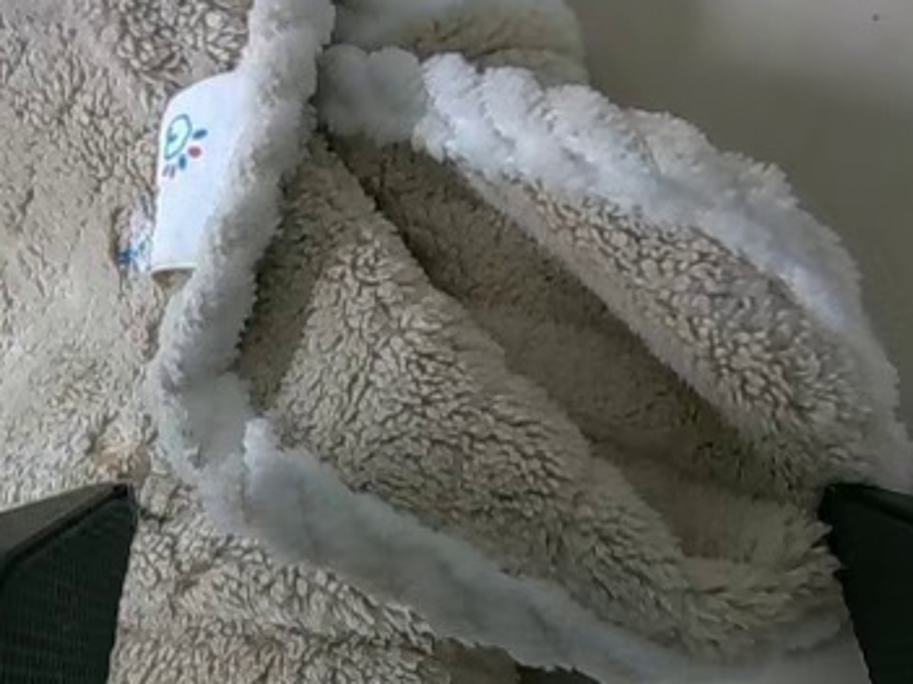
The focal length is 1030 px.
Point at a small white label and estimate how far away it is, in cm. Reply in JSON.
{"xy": [204, 115], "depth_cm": 11.5}
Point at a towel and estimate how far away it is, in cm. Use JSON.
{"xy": [503, 386], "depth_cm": 9.7}
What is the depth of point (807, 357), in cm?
8.6
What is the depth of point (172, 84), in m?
0.128
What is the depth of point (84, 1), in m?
0.137
